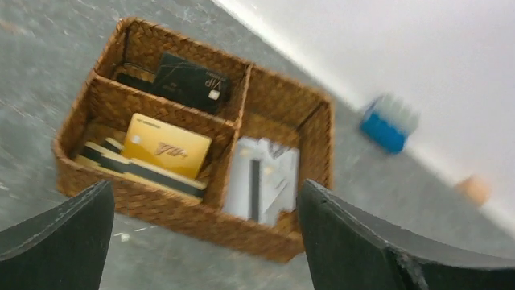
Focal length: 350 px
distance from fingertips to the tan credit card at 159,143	227 millimeters
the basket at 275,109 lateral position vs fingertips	88 millimeters right
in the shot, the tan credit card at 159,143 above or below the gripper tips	above
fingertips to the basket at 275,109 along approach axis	244 millimeters
